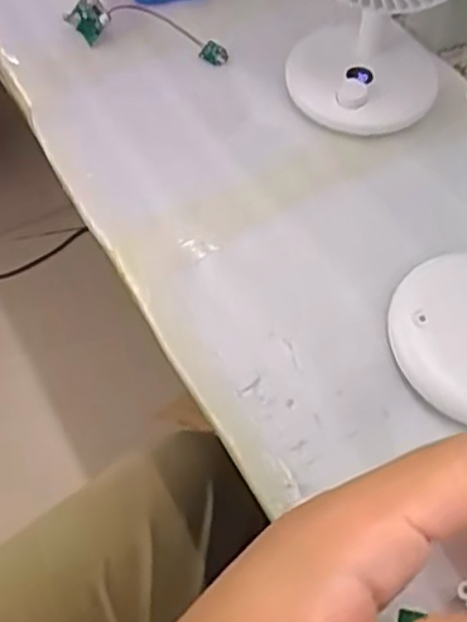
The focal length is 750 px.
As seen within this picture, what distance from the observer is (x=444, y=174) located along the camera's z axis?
1.528 ft

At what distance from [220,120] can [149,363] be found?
870 mm

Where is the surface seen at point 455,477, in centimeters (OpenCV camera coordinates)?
(5.0, 3.7, 17.0)

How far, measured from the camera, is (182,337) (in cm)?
44.5

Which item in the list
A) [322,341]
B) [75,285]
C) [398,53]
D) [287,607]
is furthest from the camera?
[75,285]

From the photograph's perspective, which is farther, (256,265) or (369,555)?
(256,265)

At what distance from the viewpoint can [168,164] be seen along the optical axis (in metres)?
0.578

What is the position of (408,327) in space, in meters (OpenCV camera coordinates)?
(0.098, 0.009, 0.416)

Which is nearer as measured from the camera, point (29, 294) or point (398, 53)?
point (398, 53)

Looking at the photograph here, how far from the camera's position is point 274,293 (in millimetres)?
448

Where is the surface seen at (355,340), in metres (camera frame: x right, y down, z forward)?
(0.069, 0.016, 0.422)

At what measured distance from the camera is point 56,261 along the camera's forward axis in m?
1.435

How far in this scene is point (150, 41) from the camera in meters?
0.583

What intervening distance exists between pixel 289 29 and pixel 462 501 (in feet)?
1.550

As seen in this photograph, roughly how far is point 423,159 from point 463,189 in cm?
3.9

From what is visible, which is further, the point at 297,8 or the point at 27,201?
the point at 27,201

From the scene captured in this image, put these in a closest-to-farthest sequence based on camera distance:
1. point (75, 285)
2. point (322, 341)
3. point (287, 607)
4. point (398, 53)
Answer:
point (287, 607)
point (322, 341)
point (398, 53)
point (75, 285)

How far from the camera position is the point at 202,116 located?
563 mm

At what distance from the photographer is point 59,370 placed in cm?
143.2

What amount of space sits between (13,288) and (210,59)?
3.230ft

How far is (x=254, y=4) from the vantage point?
1.955 ft

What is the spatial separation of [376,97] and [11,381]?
3.640ft

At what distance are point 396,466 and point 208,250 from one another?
314 millimetres
